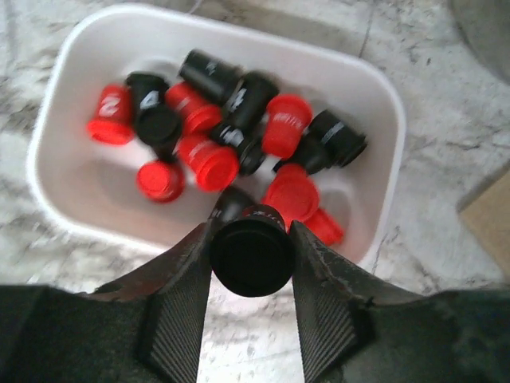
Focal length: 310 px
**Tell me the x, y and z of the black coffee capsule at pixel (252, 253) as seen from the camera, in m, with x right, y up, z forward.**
(-0.002, -0.024, 0.126)

